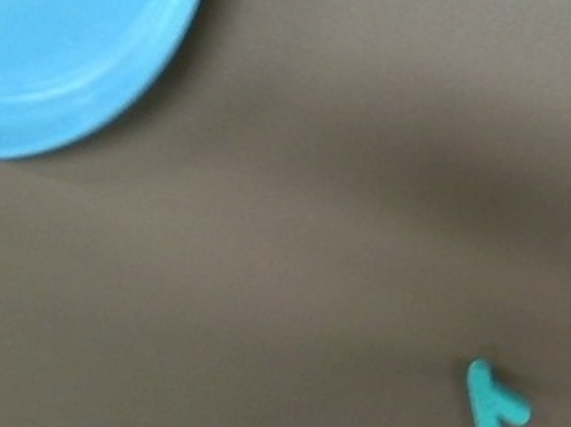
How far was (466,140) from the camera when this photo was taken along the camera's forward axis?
0.28 metres

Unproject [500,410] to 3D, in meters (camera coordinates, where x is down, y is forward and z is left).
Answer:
(0.080, 0.303, -0.088)

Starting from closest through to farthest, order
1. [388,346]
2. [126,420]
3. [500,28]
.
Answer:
[500,28] < [388,346] < [126,420]

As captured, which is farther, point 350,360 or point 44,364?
point 44,364

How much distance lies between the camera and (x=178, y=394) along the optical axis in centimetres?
34.1

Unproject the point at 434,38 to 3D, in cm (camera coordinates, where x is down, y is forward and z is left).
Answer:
(-6.1, 27.5, -5.3)

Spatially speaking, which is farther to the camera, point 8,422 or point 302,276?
point 8,422

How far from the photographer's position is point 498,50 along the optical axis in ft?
0.89

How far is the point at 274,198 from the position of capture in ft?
1.00

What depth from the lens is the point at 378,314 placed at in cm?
31.0

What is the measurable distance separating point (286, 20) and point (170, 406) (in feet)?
0.56

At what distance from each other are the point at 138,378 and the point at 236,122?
12.3 cm

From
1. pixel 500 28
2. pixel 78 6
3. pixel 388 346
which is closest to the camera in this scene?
pixel 500 28

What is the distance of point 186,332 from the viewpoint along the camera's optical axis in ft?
1.09

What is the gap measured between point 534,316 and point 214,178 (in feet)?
0.45

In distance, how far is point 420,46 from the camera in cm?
27.6

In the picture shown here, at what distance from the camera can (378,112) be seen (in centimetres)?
28.7

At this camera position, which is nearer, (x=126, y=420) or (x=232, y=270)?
(x=232, y=270)

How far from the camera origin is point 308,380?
0.33 meters

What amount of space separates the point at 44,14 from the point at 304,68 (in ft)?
0.31

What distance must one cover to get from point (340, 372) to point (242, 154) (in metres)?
0.10

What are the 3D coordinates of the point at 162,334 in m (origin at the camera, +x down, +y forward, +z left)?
(0.051, 0.334, 0.051)

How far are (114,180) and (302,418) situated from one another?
4.93 inches
